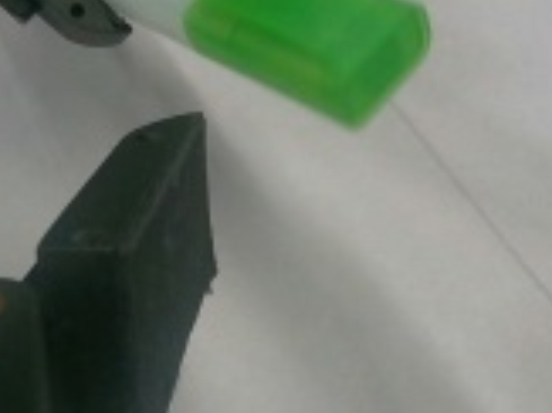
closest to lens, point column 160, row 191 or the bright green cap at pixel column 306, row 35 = point column 160, row 191
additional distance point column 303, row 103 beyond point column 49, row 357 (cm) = 5.3
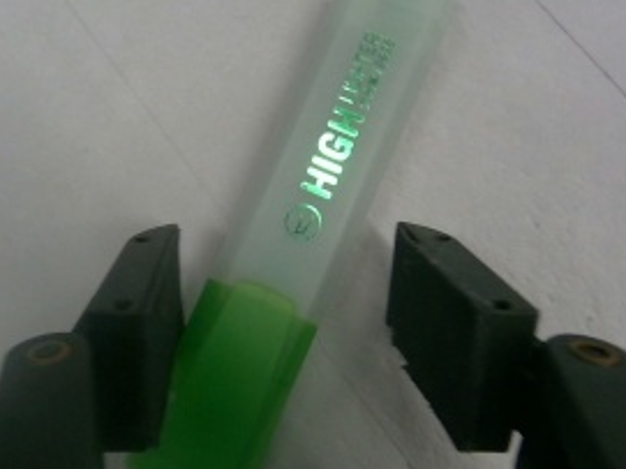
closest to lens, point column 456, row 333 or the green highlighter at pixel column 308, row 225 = point column 456, row 333
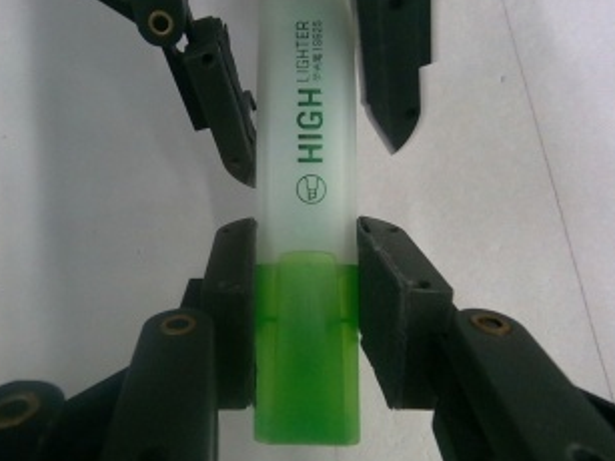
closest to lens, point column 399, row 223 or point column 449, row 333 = point column 449, row 333
